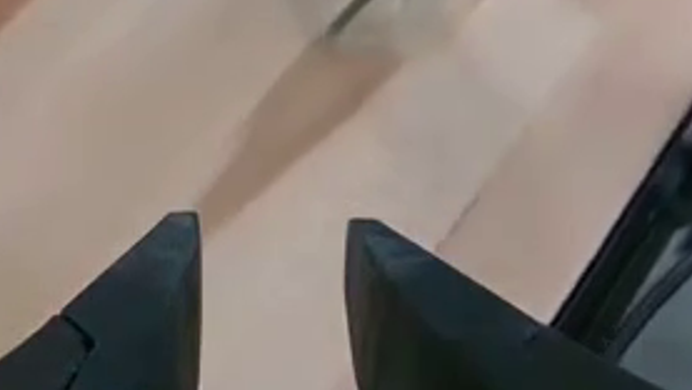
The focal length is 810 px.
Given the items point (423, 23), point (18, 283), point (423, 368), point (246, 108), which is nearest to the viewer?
point (423, 368)

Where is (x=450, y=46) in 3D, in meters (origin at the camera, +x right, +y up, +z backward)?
(0.038, 0.056, -0.313)

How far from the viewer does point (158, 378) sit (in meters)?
0.066

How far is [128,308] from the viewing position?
76 millimetres

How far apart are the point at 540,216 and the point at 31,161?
0.616ft

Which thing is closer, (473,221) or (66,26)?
(66,26)

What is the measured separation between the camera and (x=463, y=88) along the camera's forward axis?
1.026 ft

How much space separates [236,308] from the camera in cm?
27.0

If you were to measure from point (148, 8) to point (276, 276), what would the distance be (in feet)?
0.330

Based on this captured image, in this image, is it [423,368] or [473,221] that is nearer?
[423,368]

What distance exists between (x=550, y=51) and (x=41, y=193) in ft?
0.665

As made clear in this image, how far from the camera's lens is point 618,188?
1.106ft

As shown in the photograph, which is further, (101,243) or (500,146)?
(500,146)

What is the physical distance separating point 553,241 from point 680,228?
53 millimetres

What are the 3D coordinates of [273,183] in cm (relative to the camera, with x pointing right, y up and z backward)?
(-2.5, 0.4, -27.9)

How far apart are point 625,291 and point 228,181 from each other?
16.1 cm

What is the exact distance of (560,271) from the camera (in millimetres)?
323

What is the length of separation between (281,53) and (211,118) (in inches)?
1.40

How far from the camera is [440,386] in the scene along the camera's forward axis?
0.254ft

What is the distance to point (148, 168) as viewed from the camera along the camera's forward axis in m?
0.261

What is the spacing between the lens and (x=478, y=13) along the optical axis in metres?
0.319

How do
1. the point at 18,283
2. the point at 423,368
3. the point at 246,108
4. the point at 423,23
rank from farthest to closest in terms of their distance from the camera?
the point at 423,23, the point at 246,108, the point at 18,283, the point at 423,368

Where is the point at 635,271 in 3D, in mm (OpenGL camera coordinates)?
(108, -28, -335)
